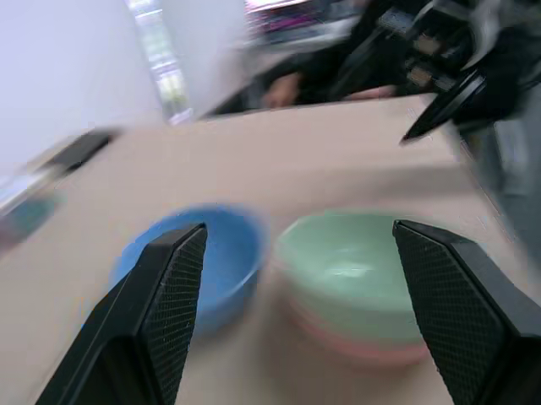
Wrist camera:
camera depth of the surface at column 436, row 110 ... 10 in
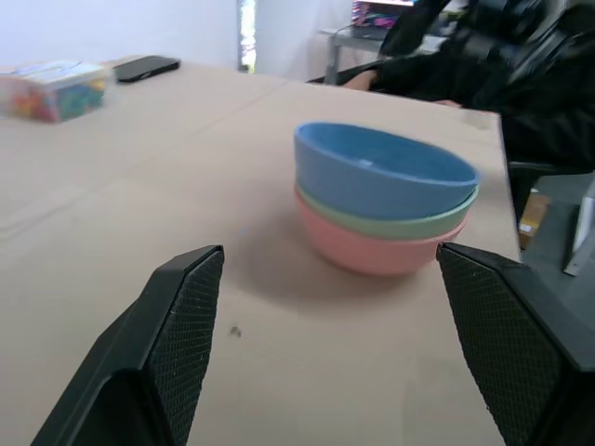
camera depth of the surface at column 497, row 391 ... 3 in
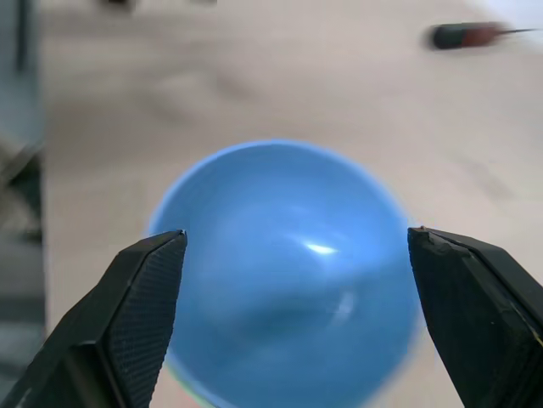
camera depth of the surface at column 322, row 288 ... 8 in
